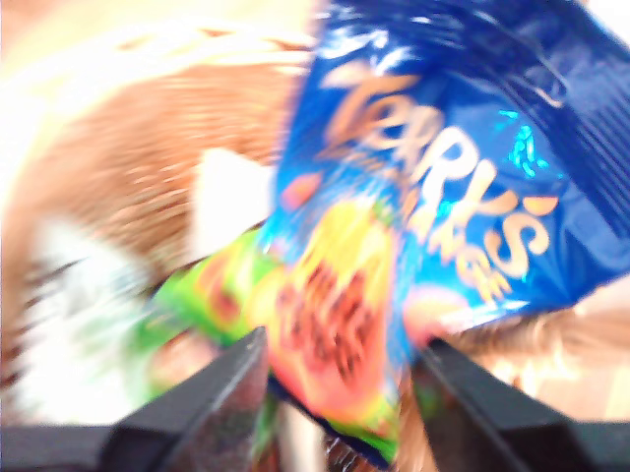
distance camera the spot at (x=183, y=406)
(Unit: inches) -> 2.8 inches.
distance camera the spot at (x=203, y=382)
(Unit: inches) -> 3.3 inches.
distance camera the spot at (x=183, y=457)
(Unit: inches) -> 2.5 inches.
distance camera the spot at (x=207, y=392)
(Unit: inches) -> 3.1 inches.
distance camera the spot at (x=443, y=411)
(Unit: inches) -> 3.3 inches.
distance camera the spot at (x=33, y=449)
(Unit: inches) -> 2.2 inches.
